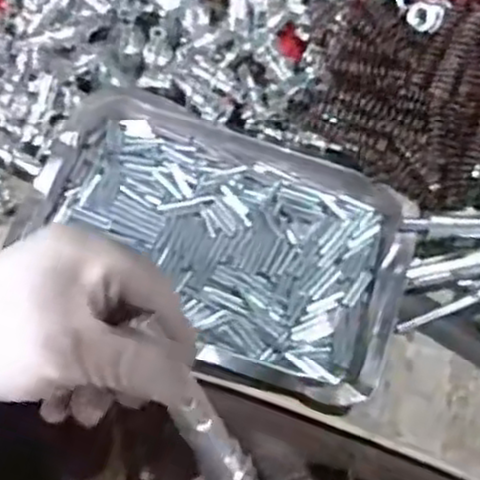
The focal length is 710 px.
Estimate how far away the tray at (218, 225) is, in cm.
48.9
